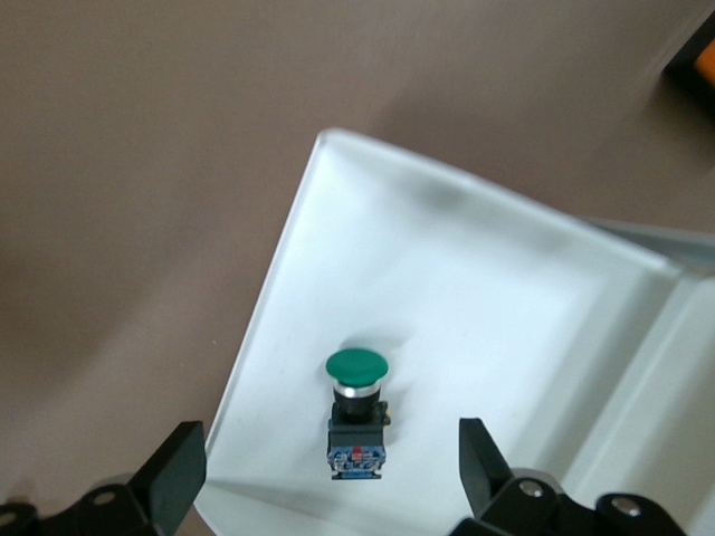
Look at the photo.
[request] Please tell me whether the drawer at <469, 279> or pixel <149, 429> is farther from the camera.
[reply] pixel <149, 429>
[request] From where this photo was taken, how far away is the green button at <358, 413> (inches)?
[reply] 10
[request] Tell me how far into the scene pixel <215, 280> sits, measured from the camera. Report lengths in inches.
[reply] 14
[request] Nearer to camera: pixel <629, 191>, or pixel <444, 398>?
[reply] pixel <444, 398>
